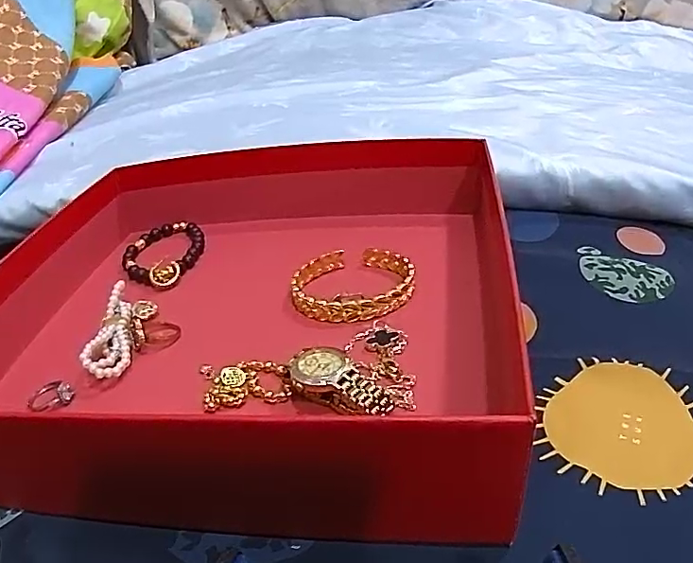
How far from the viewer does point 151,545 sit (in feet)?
0.530

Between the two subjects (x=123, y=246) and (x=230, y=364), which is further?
(x=123, y=246)

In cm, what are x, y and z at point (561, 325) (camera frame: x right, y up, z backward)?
(9.3, -1.7, -24.5)

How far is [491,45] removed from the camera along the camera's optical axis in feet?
2.624

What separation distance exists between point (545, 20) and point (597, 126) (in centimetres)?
62.1

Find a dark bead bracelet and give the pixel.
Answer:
[165,249]

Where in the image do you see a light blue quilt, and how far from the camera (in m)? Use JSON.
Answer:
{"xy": [534, 102], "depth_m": 0.491}

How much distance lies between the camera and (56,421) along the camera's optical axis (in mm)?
147

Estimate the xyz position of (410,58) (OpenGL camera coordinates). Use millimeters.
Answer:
(78, 300, -739)

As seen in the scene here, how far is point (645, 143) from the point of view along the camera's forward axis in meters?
0.388

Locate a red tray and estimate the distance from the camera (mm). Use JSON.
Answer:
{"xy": [215, 466], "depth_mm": 146}

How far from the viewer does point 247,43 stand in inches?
37.19

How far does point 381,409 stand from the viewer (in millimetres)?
199

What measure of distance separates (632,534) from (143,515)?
0.151 metres

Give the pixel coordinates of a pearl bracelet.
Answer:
[111, 339]

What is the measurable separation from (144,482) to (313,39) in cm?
90.0

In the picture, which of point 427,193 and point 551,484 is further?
point 427,193

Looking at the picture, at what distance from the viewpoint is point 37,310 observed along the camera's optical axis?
0.944ft

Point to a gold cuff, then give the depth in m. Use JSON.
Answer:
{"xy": [355, 287], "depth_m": 0.285}

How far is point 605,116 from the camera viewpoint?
0.456 meters

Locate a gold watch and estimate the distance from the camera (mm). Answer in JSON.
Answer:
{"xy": [337, 381], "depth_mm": 202}

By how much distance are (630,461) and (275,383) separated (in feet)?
0.444
